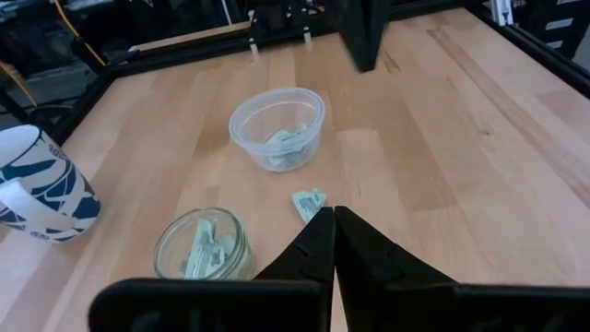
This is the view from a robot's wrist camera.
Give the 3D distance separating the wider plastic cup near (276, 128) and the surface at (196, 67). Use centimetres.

30.1 cm.

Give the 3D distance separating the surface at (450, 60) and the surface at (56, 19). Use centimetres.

209.2 cm.

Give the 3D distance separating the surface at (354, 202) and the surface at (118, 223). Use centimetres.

25.4 cm.

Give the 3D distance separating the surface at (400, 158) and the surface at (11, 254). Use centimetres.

43.0 cm.

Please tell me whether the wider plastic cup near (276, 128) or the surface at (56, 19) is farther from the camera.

The surface at (56, 19).

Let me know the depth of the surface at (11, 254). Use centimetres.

31.9 cm.

